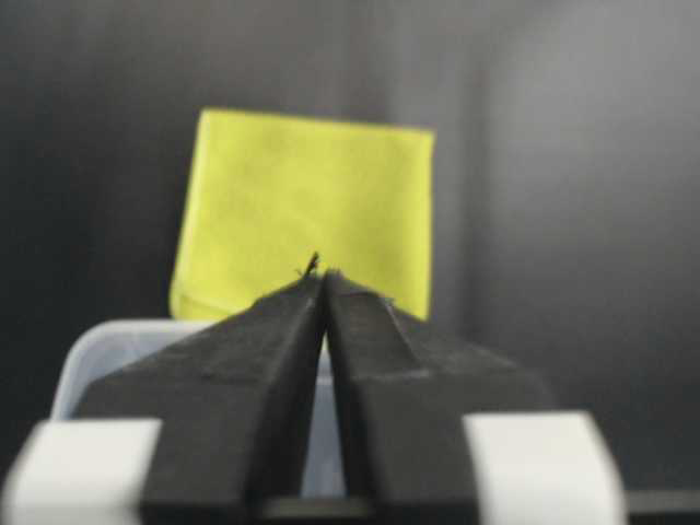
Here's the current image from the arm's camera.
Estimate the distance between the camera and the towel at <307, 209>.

0.428 m

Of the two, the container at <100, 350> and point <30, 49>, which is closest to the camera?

the container at <100, 350>

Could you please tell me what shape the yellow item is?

It is roughly square, with slightly slanted sides.

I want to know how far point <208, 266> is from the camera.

0.415 m

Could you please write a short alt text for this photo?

A gripper's dark fingers reach over a clear container and a folded yellow cloth on a dark surface.

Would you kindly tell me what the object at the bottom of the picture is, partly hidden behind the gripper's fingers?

It appears to be a clear plastic container with rounded corners.

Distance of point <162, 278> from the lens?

0.412 m

